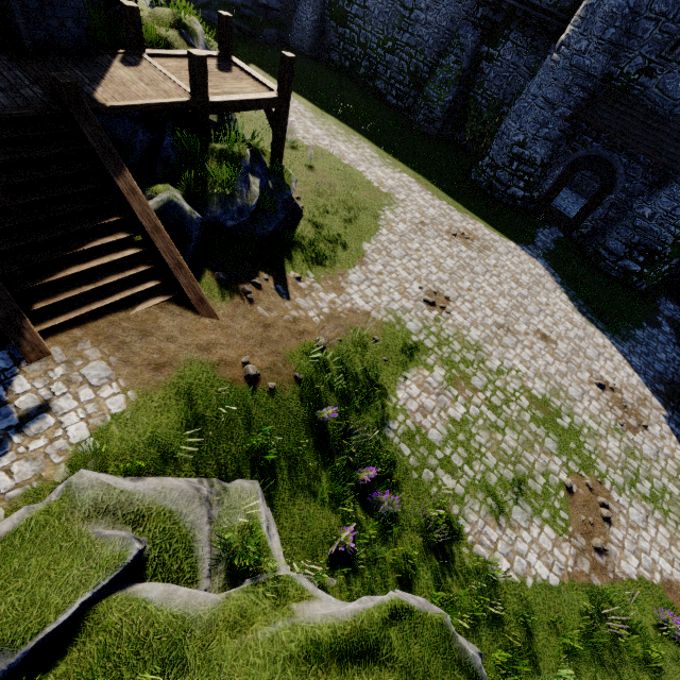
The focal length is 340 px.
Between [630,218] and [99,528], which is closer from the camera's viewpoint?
[99,528]

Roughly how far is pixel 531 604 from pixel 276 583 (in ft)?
20.4

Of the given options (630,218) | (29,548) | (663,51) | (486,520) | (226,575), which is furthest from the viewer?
(630,218)

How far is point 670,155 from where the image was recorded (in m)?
15.7

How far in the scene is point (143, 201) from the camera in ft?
24.6

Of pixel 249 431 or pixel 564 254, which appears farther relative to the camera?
pixel 564 254

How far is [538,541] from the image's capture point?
27.8ft

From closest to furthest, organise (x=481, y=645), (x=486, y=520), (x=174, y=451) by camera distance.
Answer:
1. (x=174, y=451)
2. (x=481, y=645)
3. (x=486, y=520)

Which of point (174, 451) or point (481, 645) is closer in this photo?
point (174, 451)

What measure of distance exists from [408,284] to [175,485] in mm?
10385

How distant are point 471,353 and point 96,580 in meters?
11.1

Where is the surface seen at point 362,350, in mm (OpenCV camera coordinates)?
(714, 315, 10625)

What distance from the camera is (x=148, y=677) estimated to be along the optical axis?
3.84 m

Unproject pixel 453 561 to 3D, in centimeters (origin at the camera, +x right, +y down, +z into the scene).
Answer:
(259, 506, 777)

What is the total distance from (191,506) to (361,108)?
85.8ft

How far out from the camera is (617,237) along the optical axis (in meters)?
18.5

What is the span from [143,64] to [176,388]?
30.3 feet

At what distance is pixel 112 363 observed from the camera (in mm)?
6391

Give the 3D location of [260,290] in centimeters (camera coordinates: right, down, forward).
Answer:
(-226, -141, 970)

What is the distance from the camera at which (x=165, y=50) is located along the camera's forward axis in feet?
34.2

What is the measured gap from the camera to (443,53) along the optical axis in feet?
75.0

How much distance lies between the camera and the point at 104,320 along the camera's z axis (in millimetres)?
6816

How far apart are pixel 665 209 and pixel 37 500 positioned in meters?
25.0
